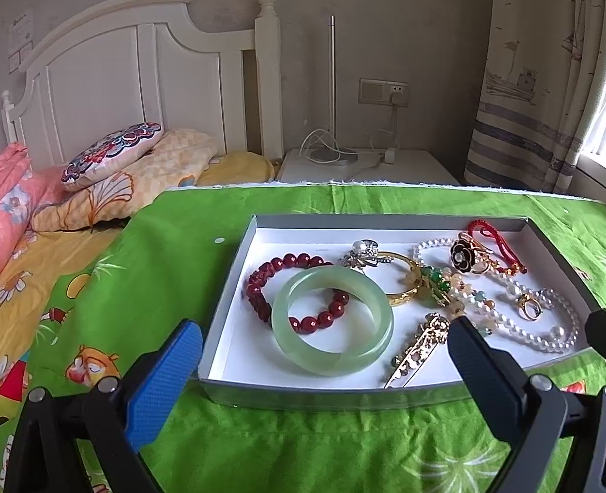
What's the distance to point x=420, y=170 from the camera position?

0.817 m

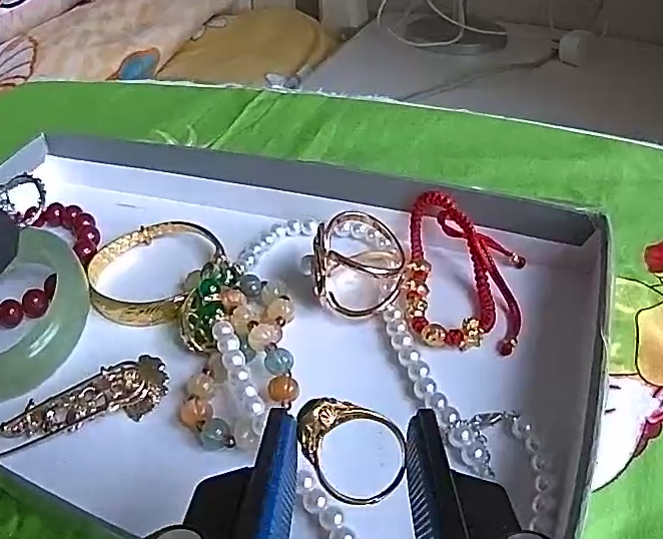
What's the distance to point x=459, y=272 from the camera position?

0.245 m

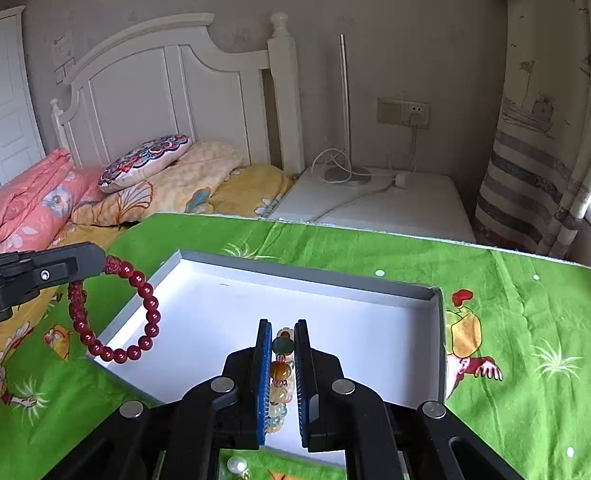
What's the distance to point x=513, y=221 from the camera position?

0.564 m

